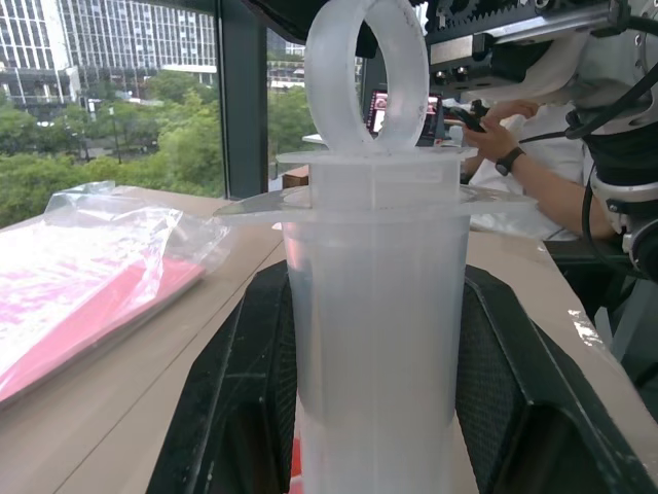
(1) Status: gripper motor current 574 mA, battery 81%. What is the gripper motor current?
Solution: 574 mA
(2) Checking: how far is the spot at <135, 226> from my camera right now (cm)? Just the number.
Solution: 46.7
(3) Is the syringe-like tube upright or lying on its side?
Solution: It is upright.
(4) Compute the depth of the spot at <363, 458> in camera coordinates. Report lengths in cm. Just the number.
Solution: 8.3
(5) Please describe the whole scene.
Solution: A black gripper holds a large translucent plastic syringe with a ring-shaped handle above a light brown table. A pink item in clear plastic lies on the left, and a person wearing a dark wristband is partly hidden behind robot equipment on the right. Large windows look out on green trees and tall buildings.
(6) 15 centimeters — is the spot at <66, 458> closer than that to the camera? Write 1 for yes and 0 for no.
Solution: 0
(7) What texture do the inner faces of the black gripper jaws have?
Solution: A fine, grid-like texture
